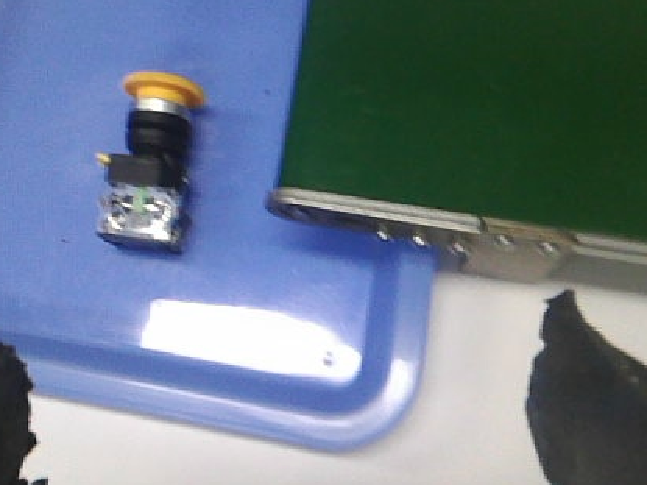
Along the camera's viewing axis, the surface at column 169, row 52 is 38 cm out.
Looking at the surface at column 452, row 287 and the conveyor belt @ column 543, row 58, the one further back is the surface at column 452, row 287.
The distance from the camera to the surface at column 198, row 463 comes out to 33 cm.
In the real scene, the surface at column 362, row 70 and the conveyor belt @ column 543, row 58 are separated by 7 cm, point to point.
